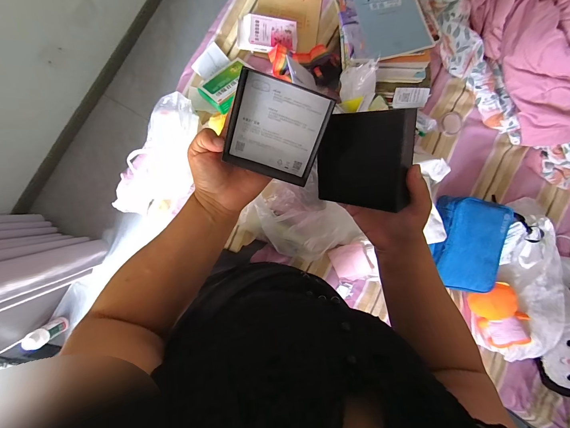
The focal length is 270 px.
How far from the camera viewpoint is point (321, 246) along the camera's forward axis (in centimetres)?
76.8

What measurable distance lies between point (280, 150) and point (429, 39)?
24.48 inches

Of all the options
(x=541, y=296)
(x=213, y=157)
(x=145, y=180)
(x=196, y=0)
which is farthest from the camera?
(x=196, y=0)

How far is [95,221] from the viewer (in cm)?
124.9

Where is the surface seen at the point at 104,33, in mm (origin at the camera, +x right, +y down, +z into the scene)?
(-770, -772, 1148)

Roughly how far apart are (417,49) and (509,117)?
0.412 meters

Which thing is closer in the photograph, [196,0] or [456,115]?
[456,115]

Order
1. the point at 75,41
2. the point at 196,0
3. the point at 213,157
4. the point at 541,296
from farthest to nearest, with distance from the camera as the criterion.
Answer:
the point at 196,0 → the point at 75,41 → the point at 541,296 → the point at 213,157

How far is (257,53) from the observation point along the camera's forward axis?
2.579 feet

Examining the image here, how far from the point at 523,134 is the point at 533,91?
0.131 m

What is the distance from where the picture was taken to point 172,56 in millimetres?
1299

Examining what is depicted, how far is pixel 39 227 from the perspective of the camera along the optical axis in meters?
1.185

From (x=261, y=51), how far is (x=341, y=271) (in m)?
0.696

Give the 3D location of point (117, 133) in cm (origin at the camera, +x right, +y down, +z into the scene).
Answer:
(-77.8, -37.2, 124.6)

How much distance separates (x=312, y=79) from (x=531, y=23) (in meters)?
0.609

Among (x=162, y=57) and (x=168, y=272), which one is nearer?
(x=168, y=272)

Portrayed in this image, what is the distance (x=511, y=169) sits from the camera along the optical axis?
2.935ft

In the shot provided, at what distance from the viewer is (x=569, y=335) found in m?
0.819

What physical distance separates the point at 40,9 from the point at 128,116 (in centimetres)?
42.9

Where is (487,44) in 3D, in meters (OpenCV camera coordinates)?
(0.645, -0.541, 0.857)

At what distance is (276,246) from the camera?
698mm

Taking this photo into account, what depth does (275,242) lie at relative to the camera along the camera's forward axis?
2.245 feet

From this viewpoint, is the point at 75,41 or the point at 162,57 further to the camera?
the point at 162,57
